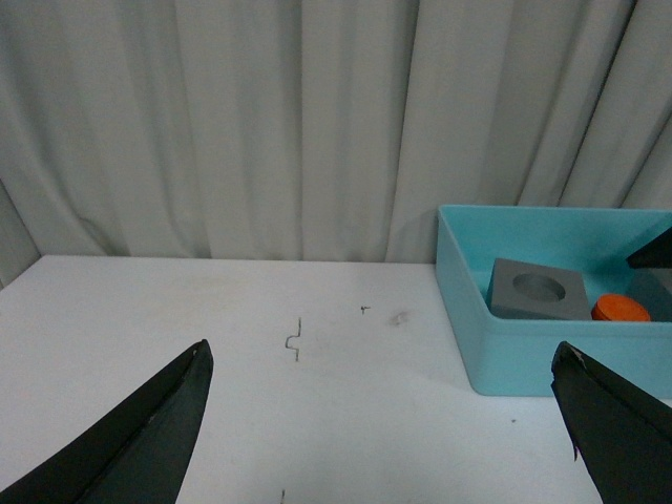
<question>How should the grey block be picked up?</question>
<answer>Grip its opposite sides from above</answer>
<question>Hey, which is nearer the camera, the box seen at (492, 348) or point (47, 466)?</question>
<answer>Point (47, 466).</answer>
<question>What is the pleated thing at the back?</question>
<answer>A curtain</answer>
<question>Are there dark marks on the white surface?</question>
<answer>Yes, there are a few dark marks on it.</answer>
